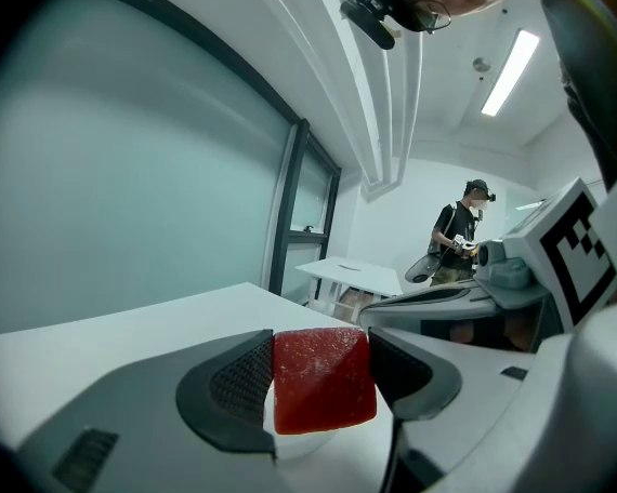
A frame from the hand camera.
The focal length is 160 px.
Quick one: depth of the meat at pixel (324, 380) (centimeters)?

7.3 cm

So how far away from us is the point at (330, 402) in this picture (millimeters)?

66 mm

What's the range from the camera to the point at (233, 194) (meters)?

0.825 m

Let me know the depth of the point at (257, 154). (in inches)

35.0 in

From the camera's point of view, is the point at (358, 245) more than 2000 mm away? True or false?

true

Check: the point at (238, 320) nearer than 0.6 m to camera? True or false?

true

